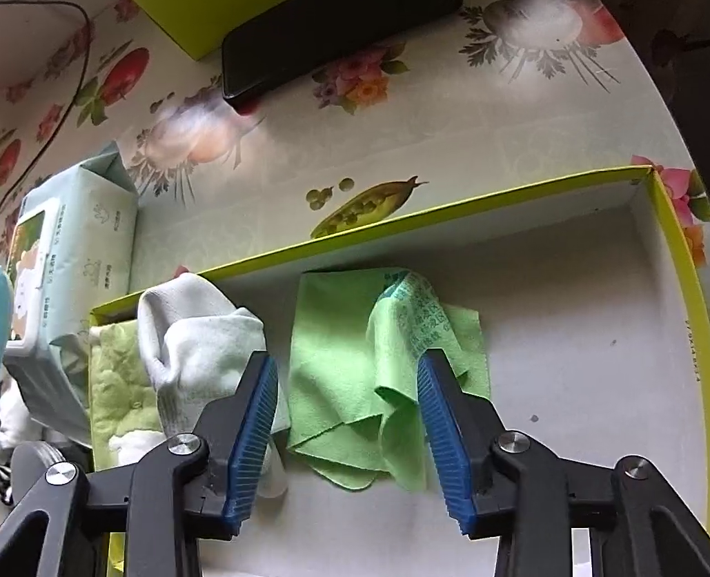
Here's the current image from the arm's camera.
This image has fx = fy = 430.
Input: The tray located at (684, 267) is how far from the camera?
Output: Relative to the camera, the tray located at (684, 267) sits at a depth of 0.115 metres.
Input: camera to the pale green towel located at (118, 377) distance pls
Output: Relative to the camera, the pale green towel located at (118, 377) sits at a depth of 0.186 metres.
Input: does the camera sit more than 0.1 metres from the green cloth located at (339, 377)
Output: yes
